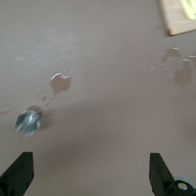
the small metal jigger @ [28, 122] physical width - 0.060 m
